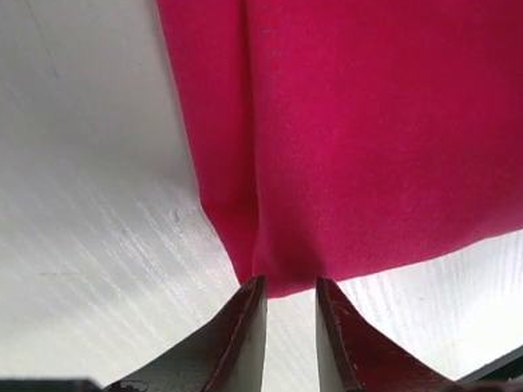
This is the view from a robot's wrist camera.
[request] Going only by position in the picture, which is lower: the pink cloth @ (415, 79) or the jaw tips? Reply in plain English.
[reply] The jaw tips are lower in the picture.
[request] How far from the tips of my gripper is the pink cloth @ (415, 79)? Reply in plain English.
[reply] From the fingertips, the distance to the pink cloth @ (415, 79) comes to 0.065 m.
